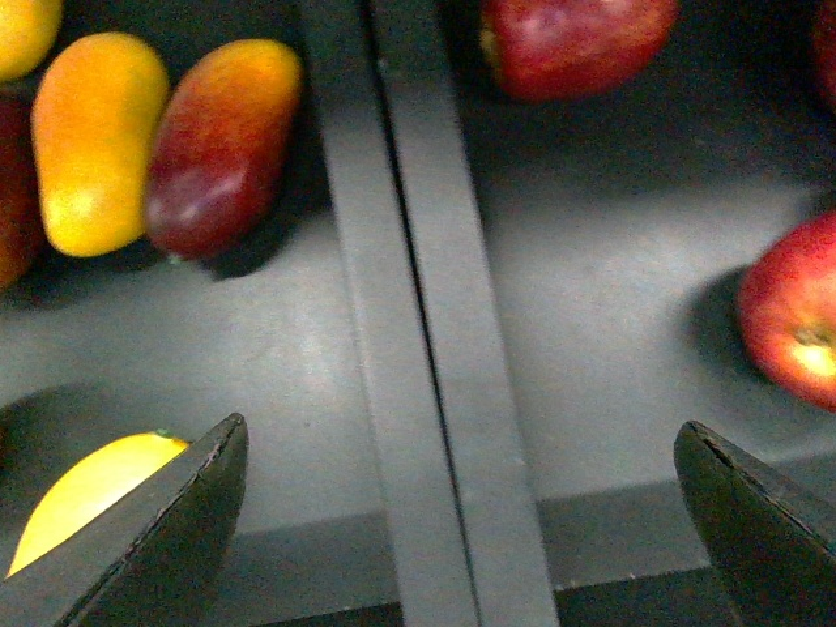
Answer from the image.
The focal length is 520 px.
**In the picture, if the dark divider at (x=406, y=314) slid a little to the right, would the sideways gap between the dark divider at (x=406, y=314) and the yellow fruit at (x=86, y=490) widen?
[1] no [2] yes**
[2] yes

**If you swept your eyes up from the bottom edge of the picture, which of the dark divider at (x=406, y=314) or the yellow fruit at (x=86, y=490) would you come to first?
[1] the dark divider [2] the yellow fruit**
[2] the yellow fruit

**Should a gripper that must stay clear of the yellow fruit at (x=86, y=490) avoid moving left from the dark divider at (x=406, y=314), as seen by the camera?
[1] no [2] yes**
[2] yes

